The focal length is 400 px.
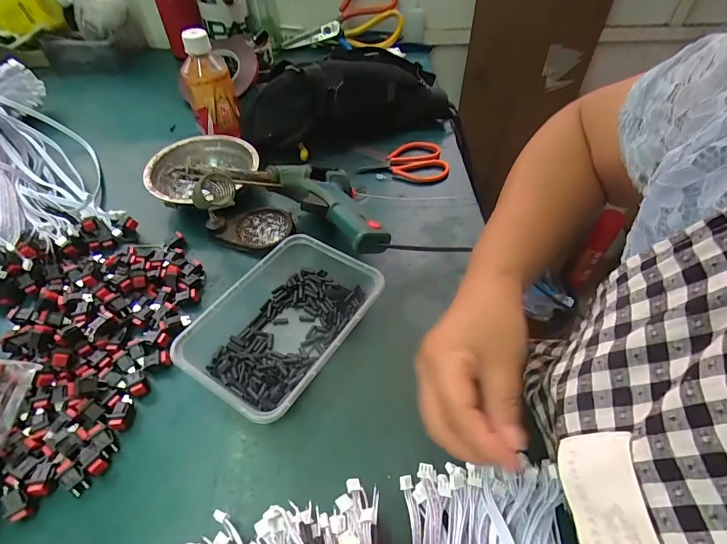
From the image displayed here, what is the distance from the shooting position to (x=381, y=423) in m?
0.317

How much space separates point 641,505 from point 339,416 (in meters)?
0.204

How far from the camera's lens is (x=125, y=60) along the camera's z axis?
0.682 metres

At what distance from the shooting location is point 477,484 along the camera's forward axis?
26.2cm

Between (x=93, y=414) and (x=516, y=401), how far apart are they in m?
0.311

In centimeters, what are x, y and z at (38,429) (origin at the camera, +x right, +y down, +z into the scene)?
(-24.6, 11.9, 30.3)

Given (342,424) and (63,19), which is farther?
(63,19)

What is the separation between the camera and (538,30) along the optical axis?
68.8 centimetres

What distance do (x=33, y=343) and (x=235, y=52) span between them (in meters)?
0.473

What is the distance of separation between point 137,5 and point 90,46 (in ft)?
0.354

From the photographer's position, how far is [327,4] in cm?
65.0

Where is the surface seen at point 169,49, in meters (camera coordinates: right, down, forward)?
(-0.343, -0.392, 0.706)

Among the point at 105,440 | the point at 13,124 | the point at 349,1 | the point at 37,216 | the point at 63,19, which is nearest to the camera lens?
the point at 105,440

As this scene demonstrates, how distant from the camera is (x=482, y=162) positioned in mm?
826

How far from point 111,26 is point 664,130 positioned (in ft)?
2.605

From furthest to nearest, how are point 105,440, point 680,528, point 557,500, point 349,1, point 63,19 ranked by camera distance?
point 63,19
point 349,1
point 105,440
point 557,500
point 680,528

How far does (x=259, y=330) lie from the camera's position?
370 millimetres

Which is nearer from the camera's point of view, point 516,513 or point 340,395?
point 516,513

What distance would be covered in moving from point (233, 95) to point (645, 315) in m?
0.514

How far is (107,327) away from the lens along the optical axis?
1.177ft

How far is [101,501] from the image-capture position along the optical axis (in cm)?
28.0

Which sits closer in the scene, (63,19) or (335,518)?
(335,518)

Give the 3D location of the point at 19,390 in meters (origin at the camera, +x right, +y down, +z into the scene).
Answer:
(-0.272, 0.094, 0.317)
